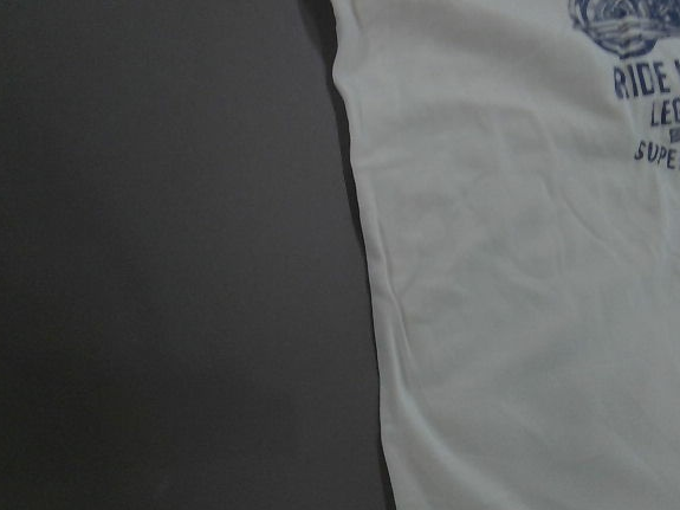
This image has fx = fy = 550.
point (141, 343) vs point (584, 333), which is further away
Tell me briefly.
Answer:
point (584, 333)
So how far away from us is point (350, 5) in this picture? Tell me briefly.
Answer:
25 cm or so.
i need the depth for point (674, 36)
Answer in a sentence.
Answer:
That's 28 cm.
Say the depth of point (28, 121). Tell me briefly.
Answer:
Roughly 22 cm from the viewpoint.
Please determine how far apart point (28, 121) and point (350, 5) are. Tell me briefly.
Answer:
Best guess: 15 cm.
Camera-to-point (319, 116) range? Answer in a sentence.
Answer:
That's 24 cm.
